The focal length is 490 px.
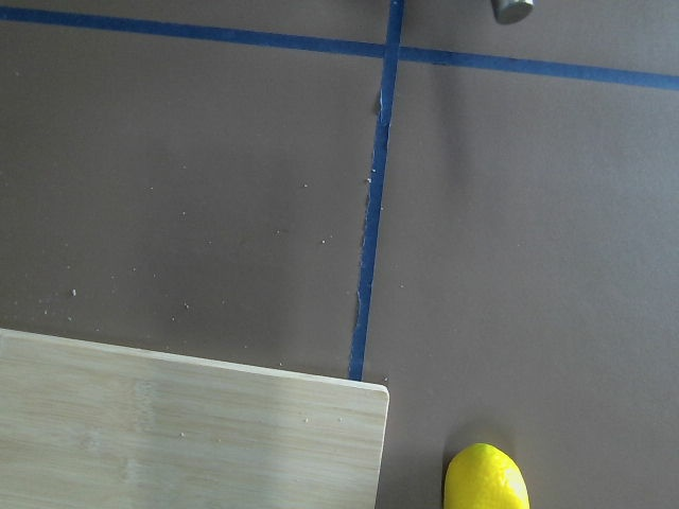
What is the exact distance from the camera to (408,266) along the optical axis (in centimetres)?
35.8

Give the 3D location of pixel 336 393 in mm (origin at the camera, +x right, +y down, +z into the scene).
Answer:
(-3, 100, 348)

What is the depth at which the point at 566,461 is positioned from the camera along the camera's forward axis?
1.171 ft

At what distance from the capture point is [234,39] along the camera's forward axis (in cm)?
36.0

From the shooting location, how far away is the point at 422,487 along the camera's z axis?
0.358 m

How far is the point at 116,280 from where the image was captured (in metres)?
0.363

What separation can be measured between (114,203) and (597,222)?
13.96 inches

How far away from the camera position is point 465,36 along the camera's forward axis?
1.170 ft

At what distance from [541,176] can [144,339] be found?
314mm

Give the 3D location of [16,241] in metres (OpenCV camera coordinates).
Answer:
(-0.242, -0.009, 0.365)

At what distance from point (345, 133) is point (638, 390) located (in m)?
0.284

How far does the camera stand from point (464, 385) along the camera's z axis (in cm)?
35.8

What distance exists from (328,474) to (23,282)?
10.43 inches

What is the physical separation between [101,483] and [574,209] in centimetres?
39.3

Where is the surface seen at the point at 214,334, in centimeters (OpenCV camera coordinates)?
(-9.3, 6.0, 36.2)

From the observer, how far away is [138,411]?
0.348 m

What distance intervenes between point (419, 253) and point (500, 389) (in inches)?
4.53

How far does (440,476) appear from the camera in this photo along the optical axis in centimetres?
35.8
